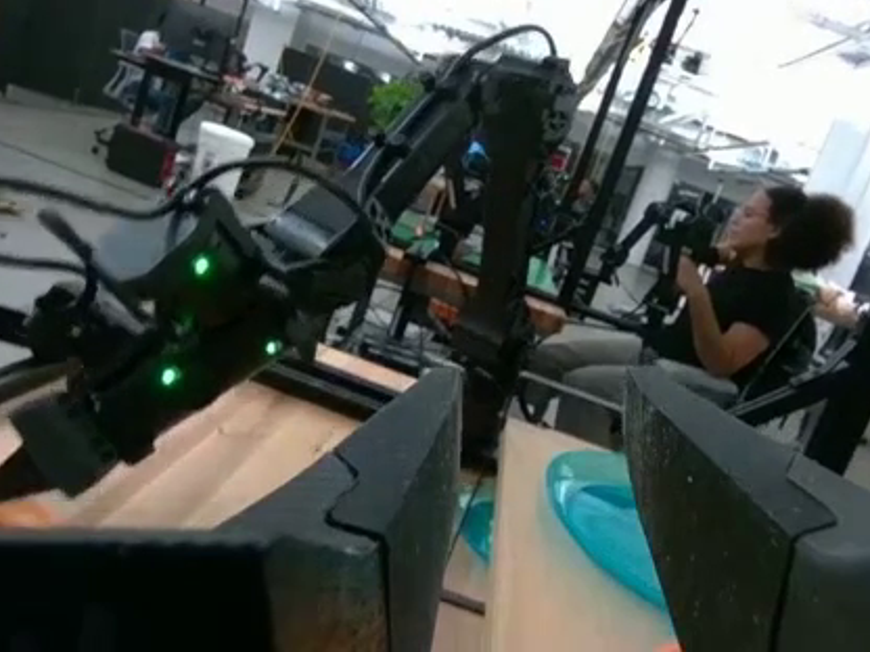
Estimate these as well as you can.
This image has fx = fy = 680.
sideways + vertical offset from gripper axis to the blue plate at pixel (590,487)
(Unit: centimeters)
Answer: 4.7 cm to the right; 18.9 cm down
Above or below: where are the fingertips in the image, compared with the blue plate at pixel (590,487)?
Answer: above
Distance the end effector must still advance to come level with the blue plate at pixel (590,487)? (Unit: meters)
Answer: 0.228 m
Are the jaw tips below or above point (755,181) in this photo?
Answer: below
